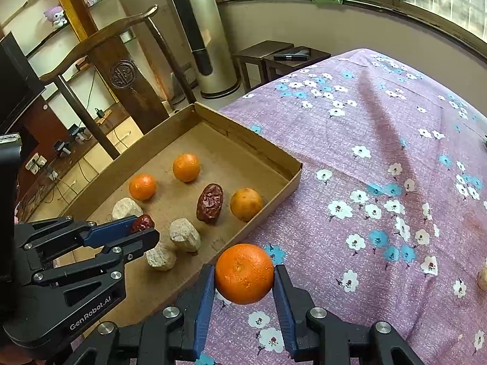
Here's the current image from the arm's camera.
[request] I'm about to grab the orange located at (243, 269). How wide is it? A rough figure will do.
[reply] Approximately 3 cm
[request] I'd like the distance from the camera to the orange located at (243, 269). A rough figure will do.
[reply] Approximately 11 cm
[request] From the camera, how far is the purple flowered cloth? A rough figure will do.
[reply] Approximately 20 cm
